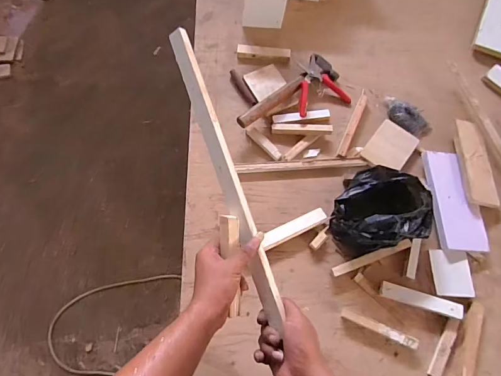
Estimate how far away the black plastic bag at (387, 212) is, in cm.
75.6
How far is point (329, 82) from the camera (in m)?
0.900
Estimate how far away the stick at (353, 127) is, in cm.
88.1
